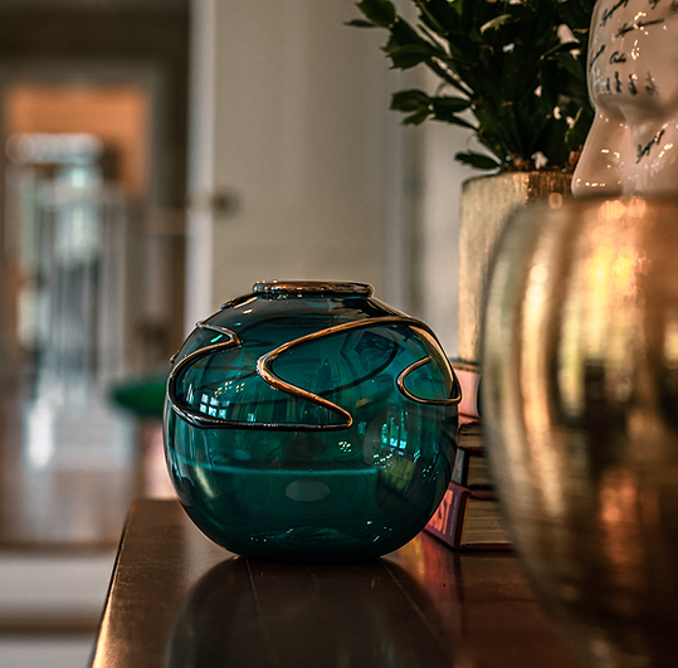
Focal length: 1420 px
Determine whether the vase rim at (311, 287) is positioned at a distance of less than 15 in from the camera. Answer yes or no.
No.
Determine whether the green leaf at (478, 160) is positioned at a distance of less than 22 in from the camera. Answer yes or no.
No.
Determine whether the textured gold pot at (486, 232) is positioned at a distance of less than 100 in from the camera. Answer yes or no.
Yes.
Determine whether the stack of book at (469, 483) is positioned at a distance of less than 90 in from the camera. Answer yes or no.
Yes.
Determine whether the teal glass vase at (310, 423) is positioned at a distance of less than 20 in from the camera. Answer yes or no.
No.
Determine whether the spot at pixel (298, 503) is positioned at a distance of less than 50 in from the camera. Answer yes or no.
Yes.
